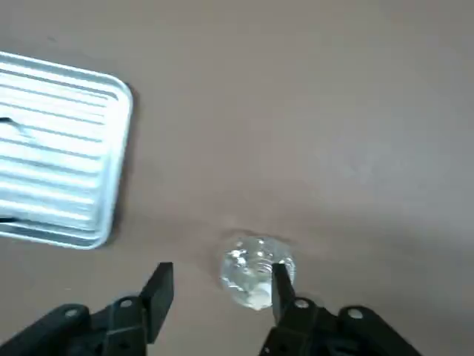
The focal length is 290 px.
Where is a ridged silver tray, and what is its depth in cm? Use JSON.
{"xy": [64, 115], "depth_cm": 32.4}
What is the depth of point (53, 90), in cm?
32.1
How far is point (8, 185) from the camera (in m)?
0.328
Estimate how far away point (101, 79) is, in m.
0.318
